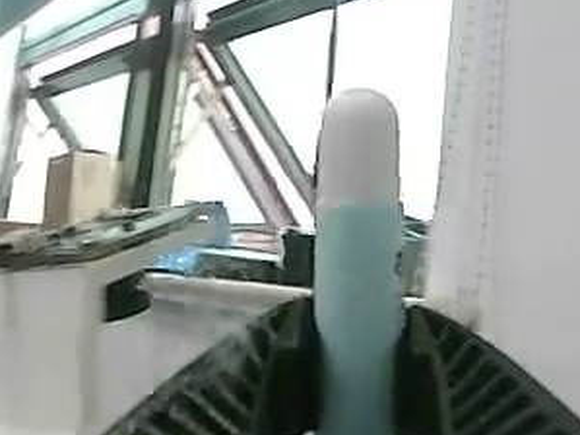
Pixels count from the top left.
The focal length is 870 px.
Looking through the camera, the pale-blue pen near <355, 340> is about 0.126 metres away.
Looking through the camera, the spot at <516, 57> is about 0.647 metres away.
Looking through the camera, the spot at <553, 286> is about 0.599 metres away.
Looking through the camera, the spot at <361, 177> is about 0.122 metres away.
